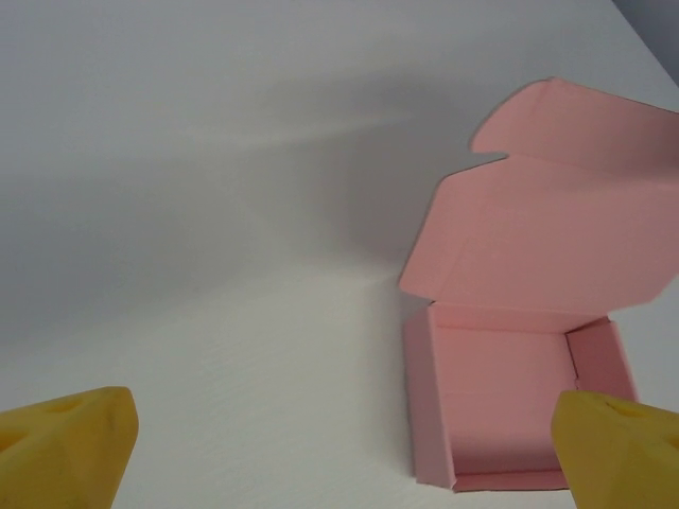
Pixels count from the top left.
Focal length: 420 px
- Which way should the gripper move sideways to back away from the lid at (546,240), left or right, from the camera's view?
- left
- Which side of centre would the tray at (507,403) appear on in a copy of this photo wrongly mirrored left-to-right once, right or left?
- left
